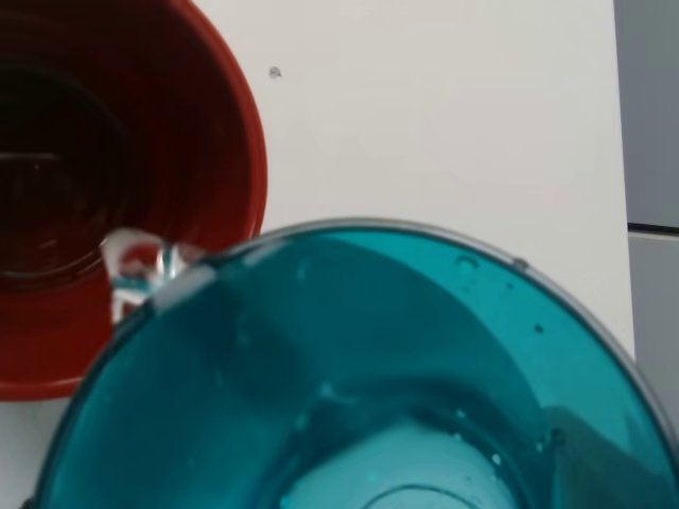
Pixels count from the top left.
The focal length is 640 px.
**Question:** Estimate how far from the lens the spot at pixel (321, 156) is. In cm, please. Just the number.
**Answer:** 22.9

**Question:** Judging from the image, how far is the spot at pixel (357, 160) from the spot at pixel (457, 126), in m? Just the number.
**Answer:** 0.045

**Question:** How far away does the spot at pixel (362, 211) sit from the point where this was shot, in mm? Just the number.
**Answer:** 239

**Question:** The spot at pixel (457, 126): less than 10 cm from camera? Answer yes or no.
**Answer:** No

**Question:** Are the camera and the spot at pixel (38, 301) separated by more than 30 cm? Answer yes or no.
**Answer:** No

